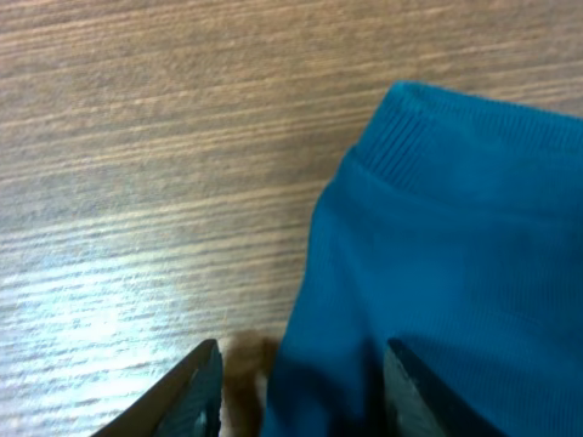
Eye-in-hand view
> What is the distance between the surface at [283, 278] and the surface at [434, 124], measured point to point? (Unit: cm) Just the number.
5.7
> What is the distance between the surface at [409, 119] and the surface at [264, 283], measured point to point? (Unit: cm) Just the number.
5.8
> What is the distance between the surface at [391, 188] and the surface at [290, 97], measured point to point? (Unit: cm) Just the number.
4.0
> What depth does the camera see the surface at [283, 278] at? (Unit: cm) Just the number.
10.5
> what is distance of the surface at [264, 283] to the camera
(Unit: cm) Just the number.
10.6
